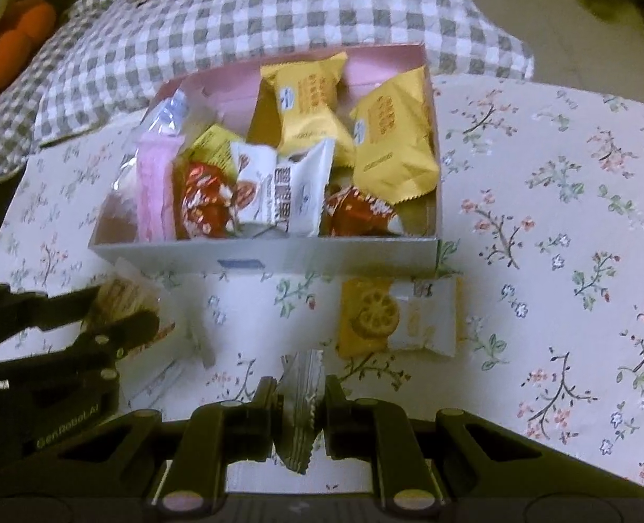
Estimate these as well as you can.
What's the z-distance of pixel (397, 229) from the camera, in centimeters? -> about 21.8 cm
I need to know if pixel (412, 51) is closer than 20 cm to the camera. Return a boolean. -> false
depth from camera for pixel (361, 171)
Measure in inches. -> about 9.8 in
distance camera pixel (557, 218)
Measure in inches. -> about 9.6 in
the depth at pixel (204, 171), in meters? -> about 0.246 m
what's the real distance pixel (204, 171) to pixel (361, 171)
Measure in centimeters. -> about 10.2 cm
